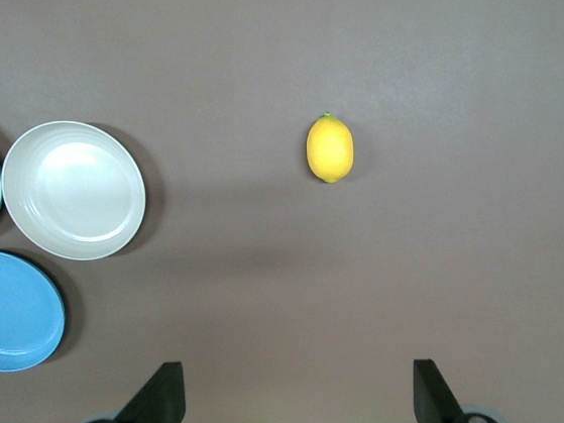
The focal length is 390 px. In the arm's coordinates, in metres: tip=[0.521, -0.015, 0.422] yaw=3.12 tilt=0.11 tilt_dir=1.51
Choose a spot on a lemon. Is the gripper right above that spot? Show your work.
Lemon: pixel (330, 148)
Going straight down, the gripper lands at: (316, 201)
Error right in the picture ≈ 0.020 m
Error up in the picture ≈ 0.077 m
Picture right, in the arm's axes = (cos(yaw), sin(yaw)) = (cos(3.12), sin(3.12)) = (-1.000, 0.022)
Picture up, in the arm's axes = (-sin(yaw), cos(yaw)) = (-0.022, -1.000)
Move = error right * picture right + error up * picture up = 0.020 * (-1.000, 0.022) + 0.077 * (-0.022, -1.000) = (-0.022, -0.077) m
Target = tip + move = (0.521, -0.015) + (-0.022, -0.077) = (0.499, -0.092) m
Length of the move = sqrt((-0.022)^2 + (-0.077)^2) = 0.080 m
Lined up (within 0.02 m)? 0.080 >= 0.02, so no
